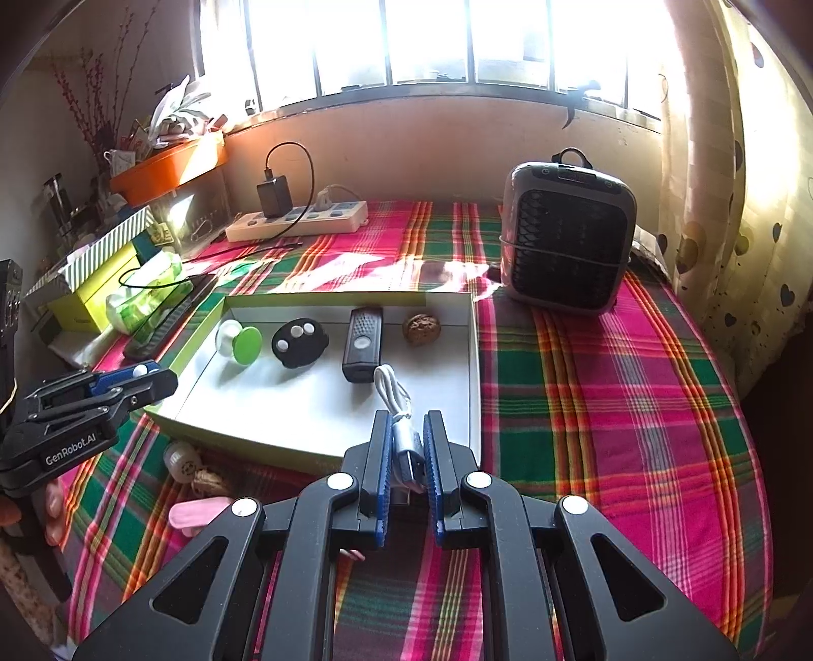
[request] Suppose you tipped the photo onto its side so its top edge faced right. Which of the power strip or the walnut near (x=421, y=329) would sit nearer the left edge?
[reply] the walnut
[request] First claim: the power strip is nearer the camera than the walnut. Second claim: the walnut is nearer the camera than the power strip. Which is true, the first claim or the second claim?
[reply] the second claim
